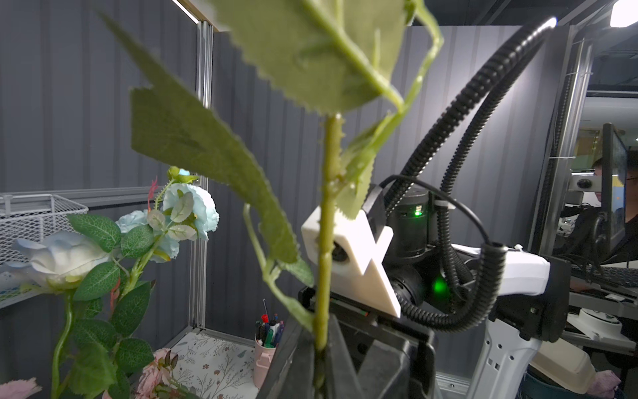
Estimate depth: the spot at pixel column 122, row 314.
That's 23.2 centimeters.

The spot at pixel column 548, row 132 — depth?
57.6 centimeters from the camera.

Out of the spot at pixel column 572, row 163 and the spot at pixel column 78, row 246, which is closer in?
Looks like the spot at pixel column 78, row 246.

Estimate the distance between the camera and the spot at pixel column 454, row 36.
It's roughly 58.1 centimeters from the lens.

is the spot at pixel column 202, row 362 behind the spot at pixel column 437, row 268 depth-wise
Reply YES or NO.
YES

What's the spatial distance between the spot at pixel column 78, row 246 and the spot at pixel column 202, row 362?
About 58.3 centimeters, straight-line.

